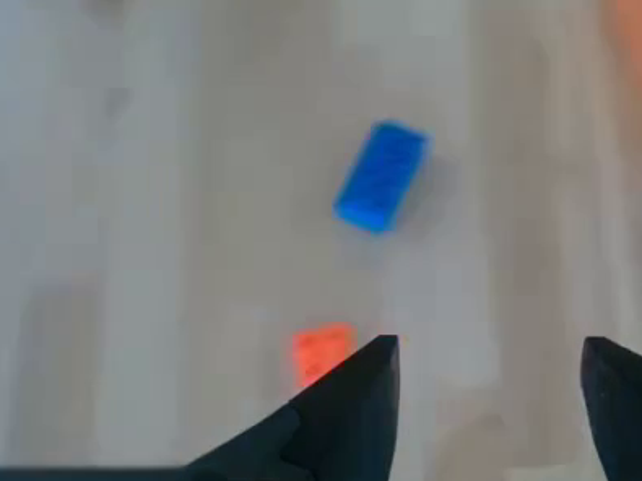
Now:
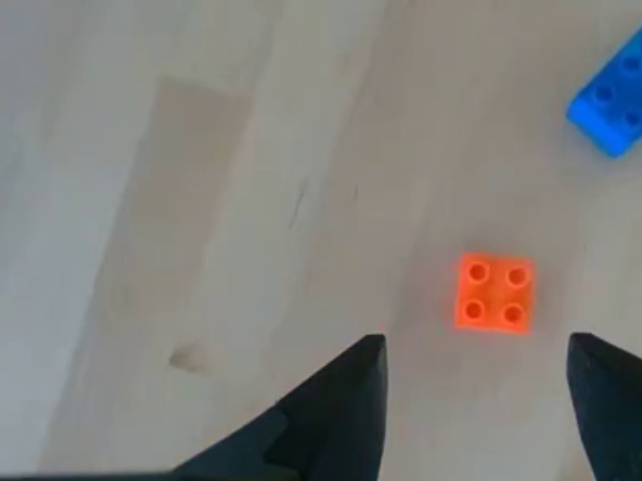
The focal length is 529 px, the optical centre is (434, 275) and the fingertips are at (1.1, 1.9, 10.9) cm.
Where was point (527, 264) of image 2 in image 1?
[344, 326]
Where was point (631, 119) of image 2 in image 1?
[381, 205]
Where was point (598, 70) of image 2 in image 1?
[347, 182]
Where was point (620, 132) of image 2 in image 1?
[377, 215]
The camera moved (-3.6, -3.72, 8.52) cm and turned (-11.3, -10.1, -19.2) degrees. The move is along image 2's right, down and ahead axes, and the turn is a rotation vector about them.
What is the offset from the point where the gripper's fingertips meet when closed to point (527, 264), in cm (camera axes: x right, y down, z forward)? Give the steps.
Match in image 1: (344, 326)
Lens distortion: small
With the camera's turn undone = (344, 326) rotated by (11.3, 10.1, 19.2) degrees = (442, 206)
Disparity in x = 442 − 527 = -85 px
Pixels from centre = 442 − 434 = 8 px
Depth = (focal length × move right − pixels from centre × move ahead) ÷ disparity = (529 × (-3.6) − 8 × 8.52) ÷ (-85) = (-1904.4 − 68.16) ÷ (-85) = -1972.56 ÷ (-85) = 23.2 cm
Right of the camera = (x − centre x) × depth ÷ focal length = (527 − 434) × 23.2 ÷ 529 = 4.1 cm
Down from the camera = (y − centre y) × depth ÷ focal length = (264 − 275) × 23.2 ÷ 529 = -0.5 cm
From the fingertips = (right, down, depth) − fingertips = (4.1, -0.5, 23.2) − (1.1, 1.9, 10.9) = (3.0, -2.4, 12.3) cm
Between the fingers? no
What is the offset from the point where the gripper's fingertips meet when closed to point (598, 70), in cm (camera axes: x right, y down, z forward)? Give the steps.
Match in image 1: (347, 182)
Lens distortion: small
With the camera's turn undone = (347, 182) rotated by (11.3, 10.1, 19.2) degrees = (492, 63)
Disparity in x = 492 − 598 = -106 px
Pixels from centre = 492 − 434 = 58 px
Depth = (focal length × move right − pixels from centre × move ahead) ÷ disparity = (529 × (-3.6) − 58 × 8.52) ÷ (-106) = (-1904.4 − 494.16) ÷ (-106) = -2398.56 ÷ (-106) = 22.6 cm
Right of the camera = (x − centre x) × depth ÷ focal length = (598 − 434) × 22.6 ÷ 529 = 7.0 cm
Down from the camera = (y − centre y) × depth ÷ focal length = (70 − 275) × 22.6 ÷ 529 = -8.8 cm
From the fingertips = (right, down, depth) − fingertips = (7.0, -8.8, 22.6) − (1.1, 1.9, 10.9) = (5.9, -10.7, 11.7) cm
Between the fingers? no
